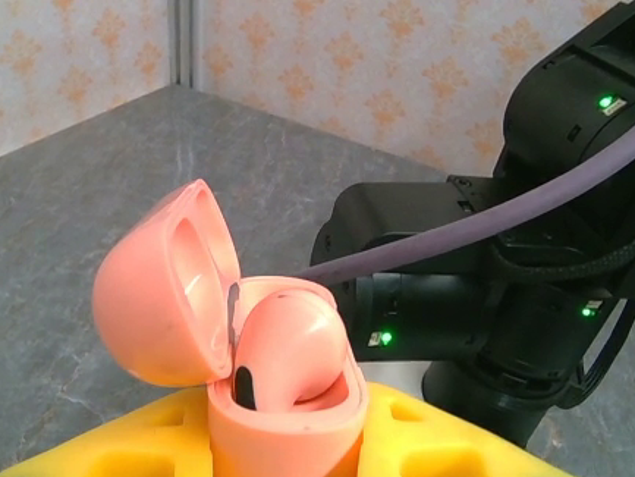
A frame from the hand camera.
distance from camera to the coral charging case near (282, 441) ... 6.8 cm
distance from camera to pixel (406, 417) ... 8.1 cm
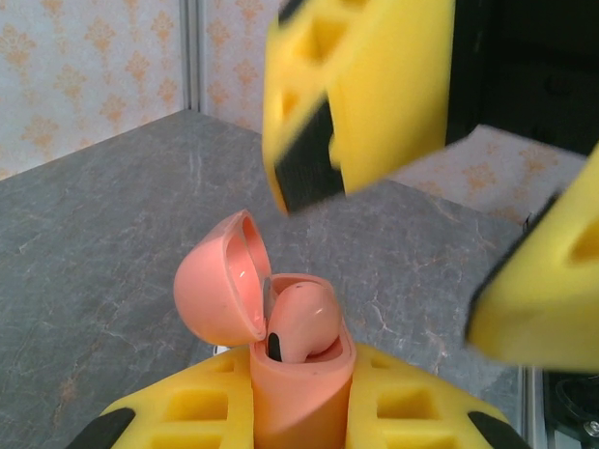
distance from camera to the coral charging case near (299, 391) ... 6.7 cm
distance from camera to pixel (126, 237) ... 47.5 cm
